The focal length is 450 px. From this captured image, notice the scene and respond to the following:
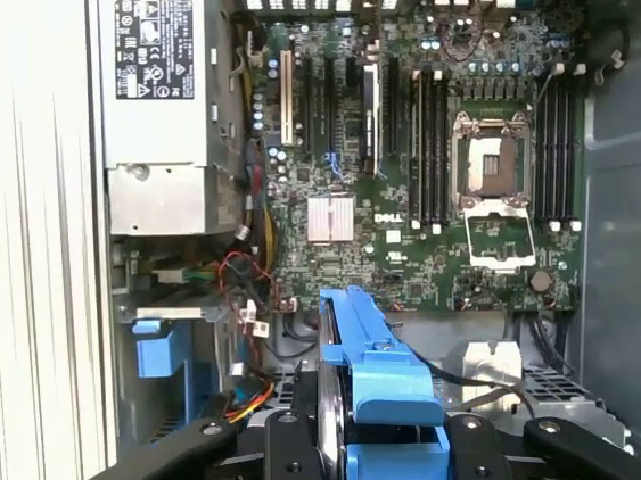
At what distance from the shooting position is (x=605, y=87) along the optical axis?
0.412 metres

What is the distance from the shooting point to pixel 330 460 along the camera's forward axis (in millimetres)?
100

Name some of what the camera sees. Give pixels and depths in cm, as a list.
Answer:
- board (434, 168): 43.3 cm
- black links (298, 465): 8.3 cm
- bracket (377, 373): 9.5 cm

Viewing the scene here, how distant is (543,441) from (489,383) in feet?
0.922

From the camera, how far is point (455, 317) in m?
0.454

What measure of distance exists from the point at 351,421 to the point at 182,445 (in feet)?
0.118

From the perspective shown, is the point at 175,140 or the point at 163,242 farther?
the point at 163,242

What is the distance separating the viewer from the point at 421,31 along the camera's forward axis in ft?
1.403

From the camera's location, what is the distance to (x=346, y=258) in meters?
0.440

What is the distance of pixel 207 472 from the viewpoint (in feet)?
0.302

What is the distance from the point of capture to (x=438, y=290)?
443 mm

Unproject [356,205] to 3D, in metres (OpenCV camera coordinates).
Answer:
(0.036, -0.034, 0.437)

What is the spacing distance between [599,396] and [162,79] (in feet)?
1.512

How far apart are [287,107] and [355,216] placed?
122 mm

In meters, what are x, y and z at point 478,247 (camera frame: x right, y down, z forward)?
(0.157, 0.007, 0.441)

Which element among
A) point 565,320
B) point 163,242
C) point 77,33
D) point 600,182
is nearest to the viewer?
point 77,33

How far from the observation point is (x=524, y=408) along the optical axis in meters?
0.363

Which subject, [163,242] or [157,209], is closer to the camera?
[157,209]
